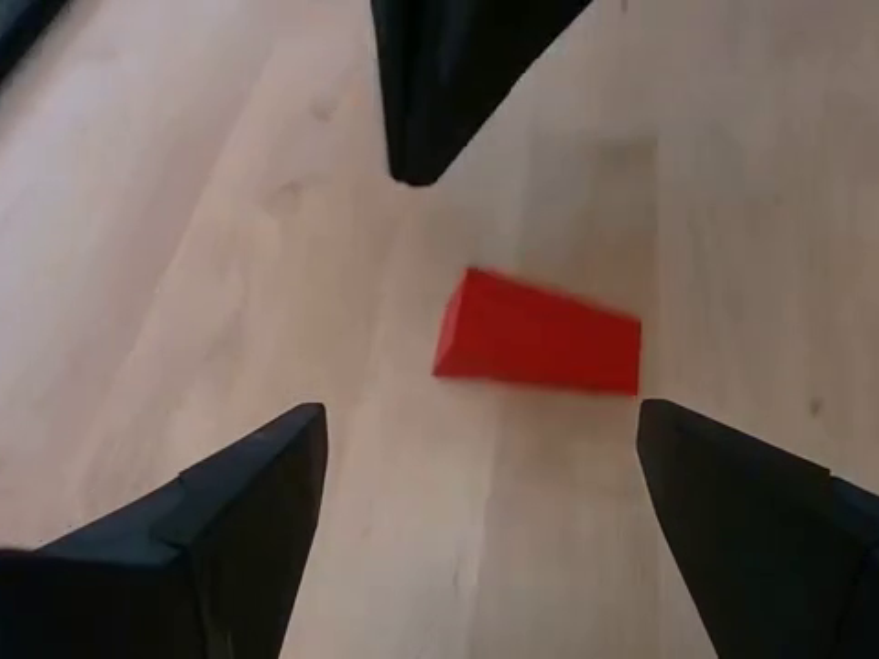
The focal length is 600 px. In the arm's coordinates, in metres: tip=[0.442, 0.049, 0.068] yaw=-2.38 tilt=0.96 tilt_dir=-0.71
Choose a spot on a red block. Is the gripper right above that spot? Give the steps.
Red block: at (522, 335)
Going straight down, the gripper lands at: (501, 543)
Error right in the picture ≈ 0.011 m
Error up in the picture ≈ 0.055 m
Picture right, in the arm's axes = (cos(yaw), sin(yaw)) = (cos(-2.38), sin(-2.38)) = (-0.724, -0.690)
Picture up, in the arm's axes = (-sin(yaw), cos(yaw)) = (0.690, -0.724)
Move = error right × picture right + error up × picture up = 0.011 × (-0.724, -0.690) + 0.055 × (0.690, -0.724) = (0.030, -0.047) m
New position = tip + move = (0.442, 0.049) + (0.030, -0.047) = (0.472, 0.002) m
Distance to move = √(0.030² + (-0.047)²) = 0.056 m
Lined up (within 0.02 m)? 0.056 ≥ 0.02, so no
